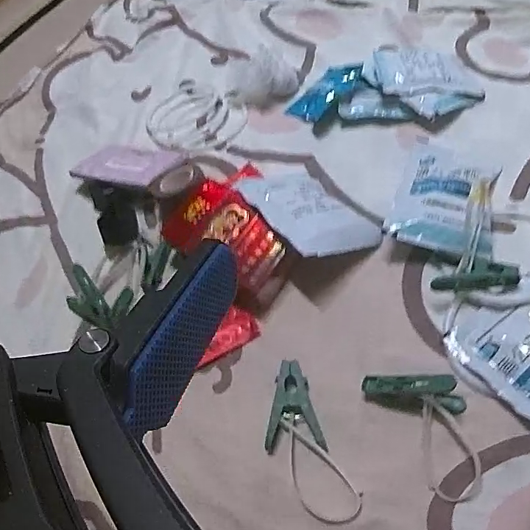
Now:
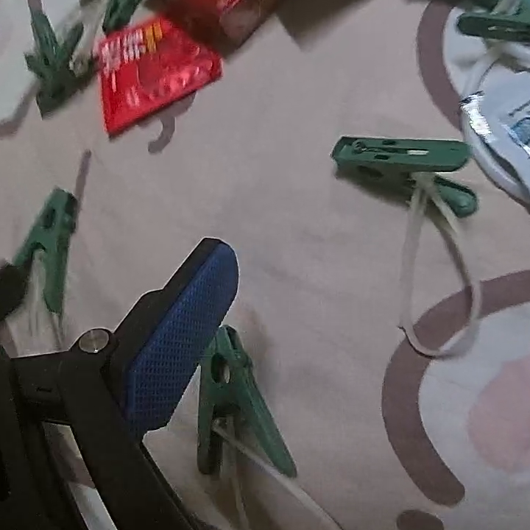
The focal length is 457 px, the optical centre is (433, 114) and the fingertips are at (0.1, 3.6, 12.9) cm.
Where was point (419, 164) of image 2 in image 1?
[424, 391]
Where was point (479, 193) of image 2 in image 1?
[465, 397]
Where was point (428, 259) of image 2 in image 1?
[439, 443]
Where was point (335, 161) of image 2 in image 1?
[364, 392]
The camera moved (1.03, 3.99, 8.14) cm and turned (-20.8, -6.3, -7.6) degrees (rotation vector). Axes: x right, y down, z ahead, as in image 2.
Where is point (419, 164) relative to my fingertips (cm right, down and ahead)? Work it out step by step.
Match in image 1: (424, 391)
Lens distortion: too large to triangulate
Depth ≈ 13.8 cm
Right of the camera = (x - centre x) * depth / focal length = (419 - 433) * 13.8 / 457 = -0.4 cm
Down from the camera = (y - centre y) * depth / focal length = (164 - 114) * 13.8 / 457 = 1.5 cm
From the fingertips = (right, down, depth) - fingertips = (-0.4, 1.5, 13.8) - (0.1, 3.6, 12.9) = (-0.5, -2.1, 0.9) cm
Would closing now pinch that exact spot? no
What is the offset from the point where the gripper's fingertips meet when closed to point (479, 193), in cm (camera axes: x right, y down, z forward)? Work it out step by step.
Match in image 1: (465, 397)
Lens distortion: too large to triangulate
Depth ≈ 15.7 cm
Right of the camera = (x - centre x) * depth / focal length = (479 - 433) * 15.7 / 457 = 1.6 cm
Down from the camera = (y - centre y) * depth / focal length = (193 - 114) * 15.7 / 457 = 2.7 cm
From the fingertips = (right, down, depth) - fingertips = (1.6, 2.7, 15.7) - (0.1, 3.6, 12.9) = (1.5, -0.9, 2.8) cm
Would closing now pinch that exact spot? no
